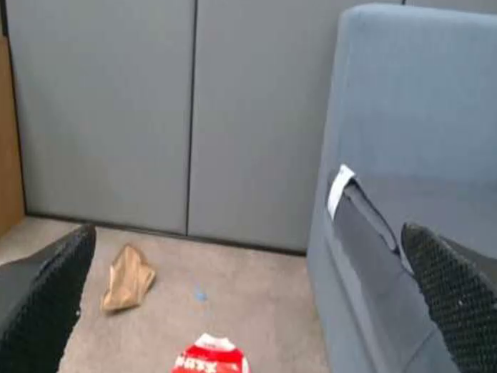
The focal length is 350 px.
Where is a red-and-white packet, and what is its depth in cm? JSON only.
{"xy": [212, 369], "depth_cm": 71.6}
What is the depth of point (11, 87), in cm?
112.0
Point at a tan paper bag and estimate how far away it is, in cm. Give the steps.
Pixel: (128, 278)
Endpoints: (106, 313), (144, 255)
Size in the image = √((144 − 106)² + (313 − 255)²) = 69 px
Actual size ≈ 18.0 cm
Distance from the camera = focal length × actual size ÷ size in the image = 350 × 18.0 ÷ 69 = 91.3 cm
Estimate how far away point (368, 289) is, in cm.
56.7
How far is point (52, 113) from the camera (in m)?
1.148
